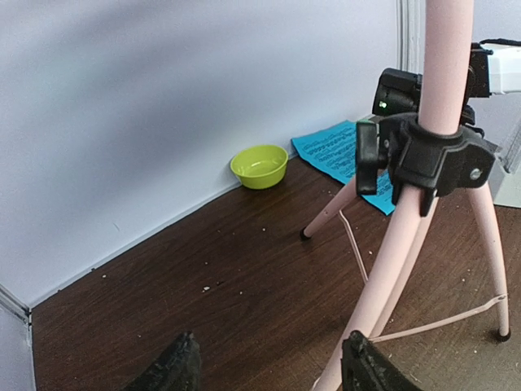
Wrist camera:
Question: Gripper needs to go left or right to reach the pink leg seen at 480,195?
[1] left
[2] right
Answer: [2] right

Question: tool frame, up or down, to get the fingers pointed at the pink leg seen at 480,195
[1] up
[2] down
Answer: [1] up

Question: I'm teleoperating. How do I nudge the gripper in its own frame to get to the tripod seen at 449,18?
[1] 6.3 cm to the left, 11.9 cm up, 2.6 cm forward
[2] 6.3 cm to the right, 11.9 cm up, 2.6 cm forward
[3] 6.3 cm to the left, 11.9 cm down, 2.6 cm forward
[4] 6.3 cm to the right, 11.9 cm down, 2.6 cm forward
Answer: [2] 6.3 cm to the right, 11.9 cm up, 2.6 cm forward

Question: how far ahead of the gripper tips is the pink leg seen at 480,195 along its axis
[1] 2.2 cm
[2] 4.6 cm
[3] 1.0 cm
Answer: [2] 4.6 cm

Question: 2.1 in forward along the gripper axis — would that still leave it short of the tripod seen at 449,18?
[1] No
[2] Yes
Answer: [1] No

